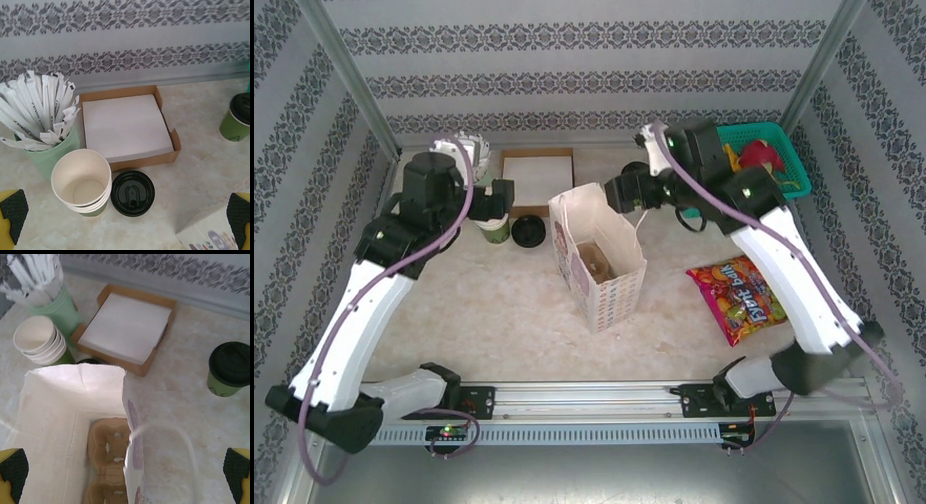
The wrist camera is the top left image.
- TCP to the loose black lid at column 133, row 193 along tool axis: 25.3 centimeters
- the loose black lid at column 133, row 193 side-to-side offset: 1.3 centimeters to the right
